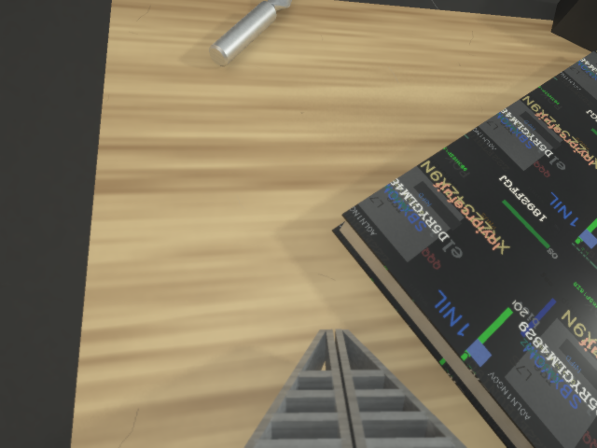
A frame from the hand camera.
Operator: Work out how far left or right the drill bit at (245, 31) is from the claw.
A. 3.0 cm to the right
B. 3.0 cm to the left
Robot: B
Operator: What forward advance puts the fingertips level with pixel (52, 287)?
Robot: 0.9 cm
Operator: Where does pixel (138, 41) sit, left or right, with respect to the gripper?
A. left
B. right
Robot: A
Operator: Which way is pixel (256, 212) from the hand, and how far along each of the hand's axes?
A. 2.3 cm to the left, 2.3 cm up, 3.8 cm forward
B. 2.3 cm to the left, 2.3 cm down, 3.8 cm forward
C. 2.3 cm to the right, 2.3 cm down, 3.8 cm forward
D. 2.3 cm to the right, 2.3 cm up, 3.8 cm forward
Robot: A
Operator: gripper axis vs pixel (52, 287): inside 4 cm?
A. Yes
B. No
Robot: B
